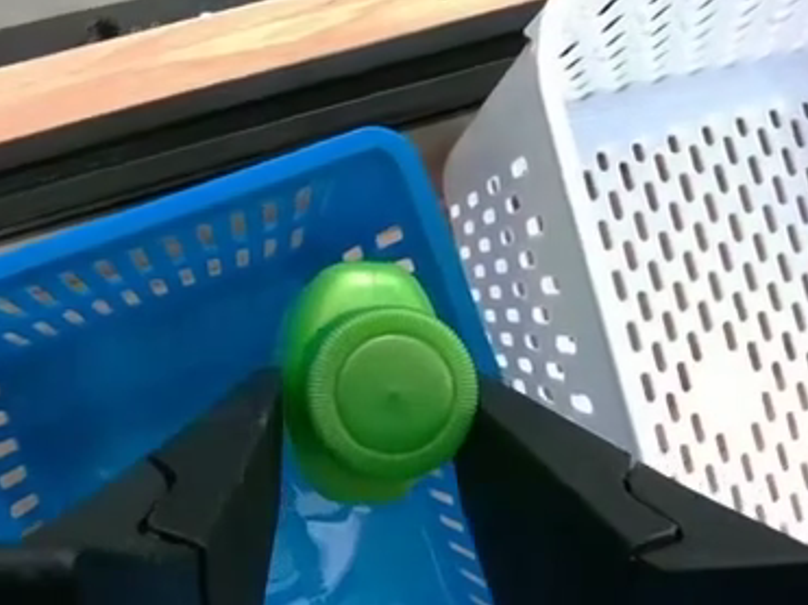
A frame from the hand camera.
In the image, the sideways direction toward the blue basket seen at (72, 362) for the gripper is left.
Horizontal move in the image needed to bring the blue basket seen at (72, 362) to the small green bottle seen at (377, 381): right.
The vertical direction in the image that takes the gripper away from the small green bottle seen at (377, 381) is down.
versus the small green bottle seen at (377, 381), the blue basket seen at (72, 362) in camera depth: farther
